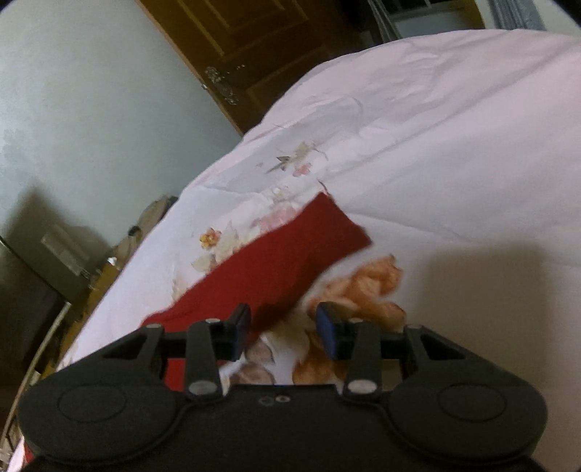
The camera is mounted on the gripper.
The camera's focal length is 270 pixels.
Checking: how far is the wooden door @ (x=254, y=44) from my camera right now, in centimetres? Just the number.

88.4

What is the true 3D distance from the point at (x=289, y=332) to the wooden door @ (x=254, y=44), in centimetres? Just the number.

117.2

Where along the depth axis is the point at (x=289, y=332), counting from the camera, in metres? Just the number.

0.157

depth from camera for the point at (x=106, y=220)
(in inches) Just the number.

36.5

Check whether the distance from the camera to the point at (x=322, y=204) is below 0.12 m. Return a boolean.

false

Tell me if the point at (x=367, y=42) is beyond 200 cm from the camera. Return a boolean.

false

